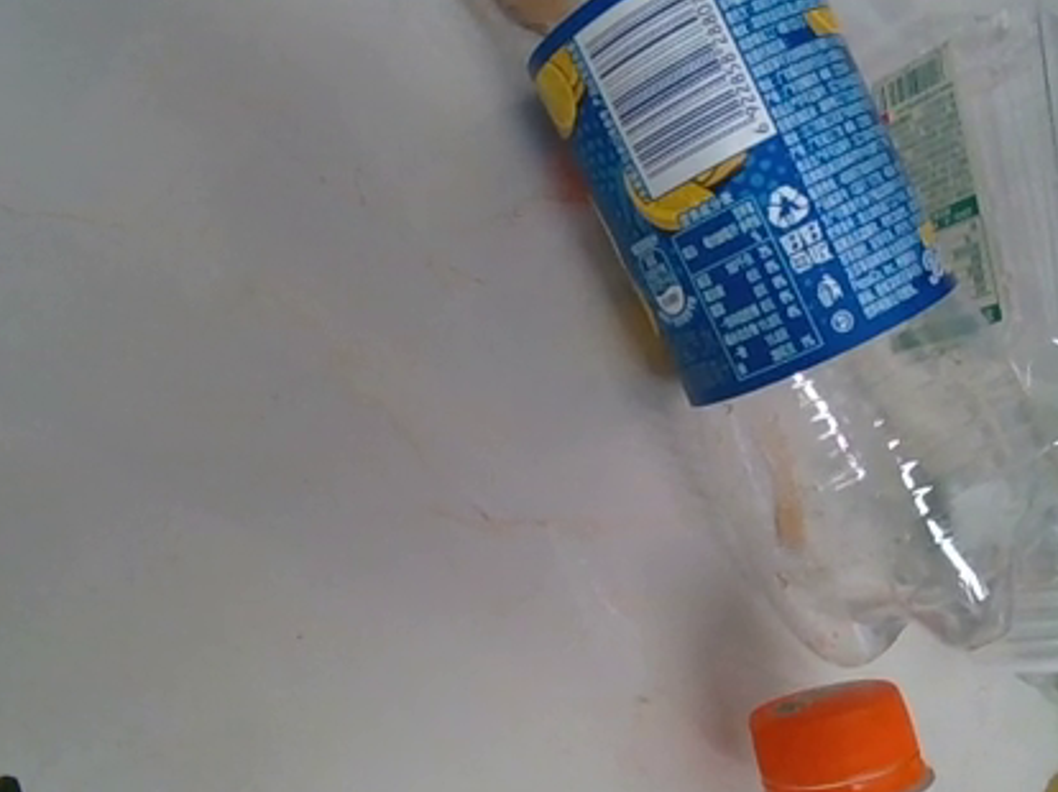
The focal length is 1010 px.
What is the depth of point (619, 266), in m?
0.221
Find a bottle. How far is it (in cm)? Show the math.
Position in the image: (701, 88)
Opposite edges: (632, 277), (894, 154)
Apparent size = sqrt((894 - 632)^2 + (277 - 154)^2) = 289 px
Physical size: about 5.2 cm
Depth = focal length * physical size / apparent size = 1010 * 5.2 / 289 = 18.2 cm
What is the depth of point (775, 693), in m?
0.222
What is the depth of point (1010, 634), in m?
0.232
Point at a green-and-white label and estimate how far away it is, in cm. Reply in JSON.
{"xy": [916, 100], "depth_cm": 24.1}
